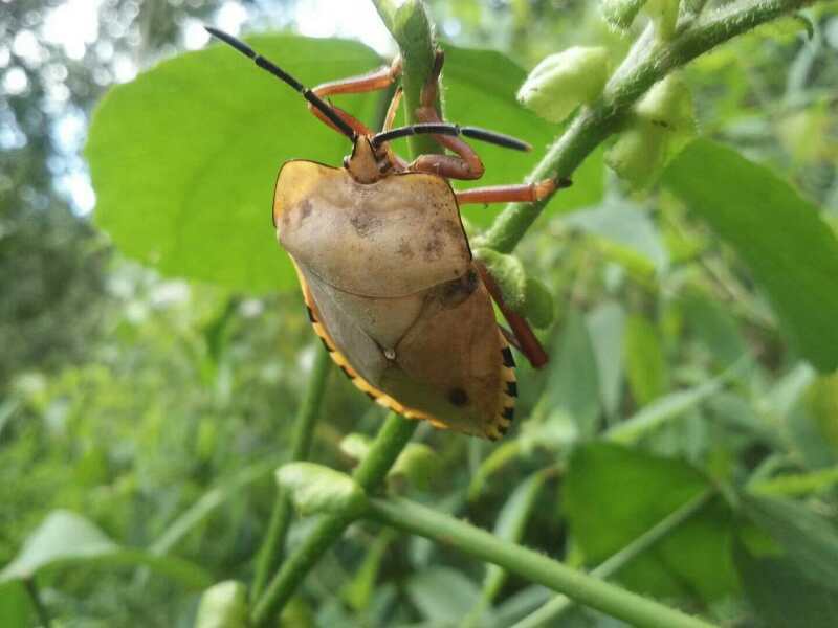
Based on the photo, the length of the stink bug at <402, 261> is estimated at 4.0 cm.
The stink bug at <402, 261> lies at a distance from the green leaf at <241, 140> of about 2.5 cm.
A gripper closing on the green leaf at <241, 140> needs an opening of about 2.3 cm.
